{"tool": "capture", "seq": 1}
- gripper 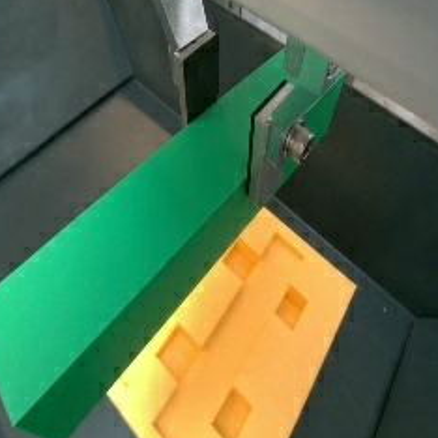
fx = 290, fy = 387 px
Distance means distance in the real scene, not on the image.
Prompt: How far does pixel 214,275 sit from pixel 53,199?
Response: 263 mm.

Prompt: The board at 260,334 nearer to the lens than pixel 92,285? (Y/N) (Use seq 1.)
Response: N.

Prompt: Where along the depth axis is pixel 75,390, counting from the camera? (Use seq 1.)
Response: 95 mm.

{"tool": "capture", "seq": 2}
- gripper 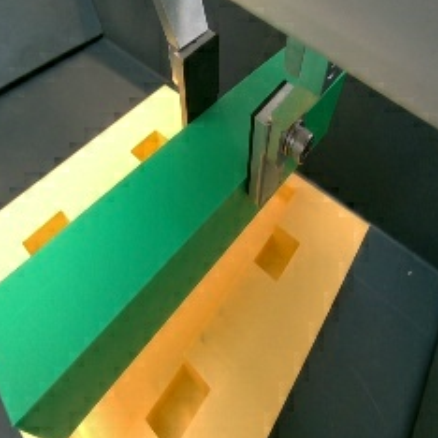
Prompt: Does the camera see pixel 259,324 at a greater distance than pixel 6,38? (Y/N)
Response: N.

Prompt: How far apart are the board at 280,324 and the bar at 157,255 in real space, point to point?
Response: 109 mm.

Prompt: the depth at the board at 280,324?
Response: 187 mm.

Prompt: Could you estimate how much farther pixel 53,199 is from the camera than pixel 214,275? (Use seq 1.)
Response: 96 mm.

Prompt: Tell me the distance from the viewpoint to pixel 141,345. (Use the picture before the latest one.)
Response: 119 mm.

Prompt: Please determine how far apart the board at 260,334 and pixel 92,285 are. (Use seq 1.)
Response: 233 mm.

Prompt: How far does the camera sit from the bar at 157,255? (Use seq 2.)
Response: 106 mm.

